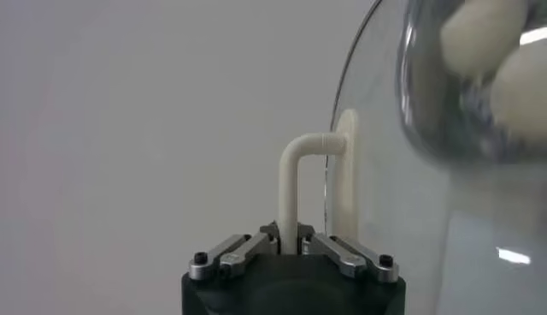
The camera's distance to point <19, 144> comes out to 51.5 cm.
Looking through the camera, point <219, 218> is about 49.9 cm away.
Point <227, 181> lies at a distance from point <219, 218> of about 6.8 cm.
The estimated distance from point <170, 225> to point <19, 144> is 32.1 cm.
The straight-line distance between point <63, 66> and point <42, 109> is 8.9 cm.
